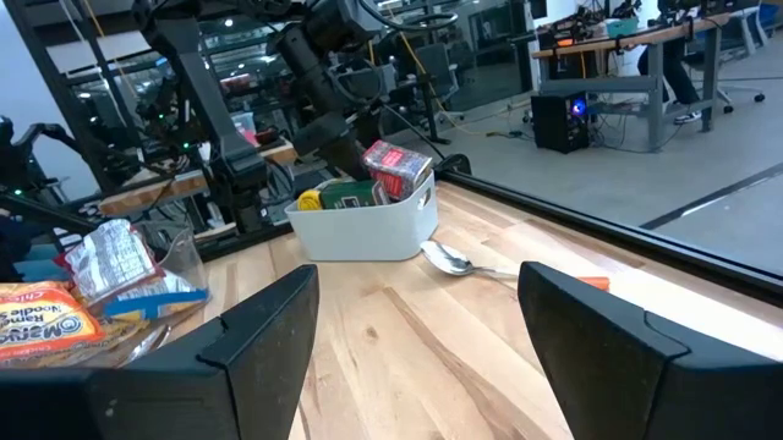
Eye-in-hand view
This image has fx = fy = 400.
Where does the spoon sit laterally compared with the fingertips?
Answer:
5.6 cm right.
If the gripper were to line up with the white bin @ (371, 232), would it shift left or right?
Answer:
Left.
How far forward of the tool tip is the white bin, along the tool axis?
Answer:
38.3 cm.
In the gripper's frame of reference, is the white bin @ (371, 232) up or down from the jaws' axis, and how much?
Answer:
14.3 cm down.
